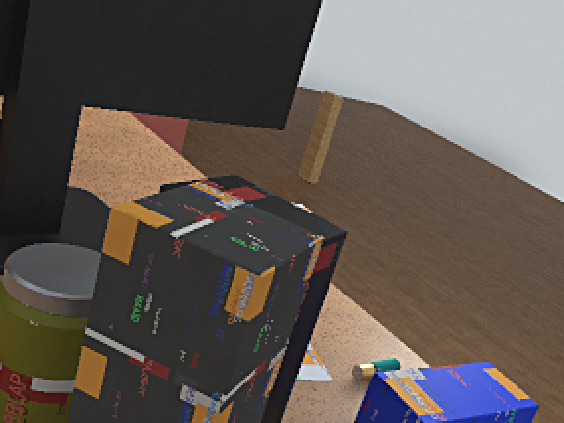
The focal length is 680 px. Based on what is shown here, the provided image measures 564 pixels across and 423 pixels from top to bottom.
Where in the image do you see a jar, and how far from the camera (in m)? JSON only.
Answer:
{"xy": [38, 337], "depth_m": 0.402}

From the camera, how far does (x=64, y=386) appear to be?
416 mm

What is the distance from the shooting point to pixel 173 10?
68.4cm

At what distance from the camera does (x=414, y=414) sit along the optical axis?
424 millimetres

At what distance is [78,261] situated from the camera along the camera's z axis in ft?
1.436

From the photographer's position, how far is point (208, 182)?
42.5 centimetres

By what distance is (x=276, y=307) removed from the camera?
0.997 ft

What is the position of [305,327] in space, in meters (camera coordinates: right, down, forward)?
(0.015, 0.074, 0.428)

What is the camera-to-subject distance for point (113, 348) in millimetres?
306

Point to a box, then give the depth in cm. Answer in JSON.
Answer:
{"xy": [173, 384], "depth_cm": 29.7}

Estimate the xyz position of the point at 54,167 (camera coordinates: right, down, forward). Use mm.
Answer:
(-200, -37, 648)

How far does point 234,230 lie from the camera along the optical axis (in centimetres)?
30.5
